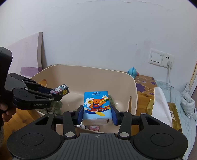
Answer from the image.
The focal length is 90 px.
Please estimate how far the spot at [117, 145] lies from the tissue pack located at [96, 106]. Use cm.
approx. 8.9 cm
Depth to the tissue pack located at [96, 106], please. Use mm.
approx. 135 mm
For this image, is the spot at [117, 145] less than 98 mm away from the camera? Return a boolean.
true
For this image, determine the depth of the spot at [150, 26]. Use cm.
approx. 36.7 cm
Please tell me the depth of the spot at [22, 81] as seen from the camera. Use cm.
approx. 15.9 cm
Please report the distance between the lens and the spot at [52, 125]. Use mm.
approx. 67 mm
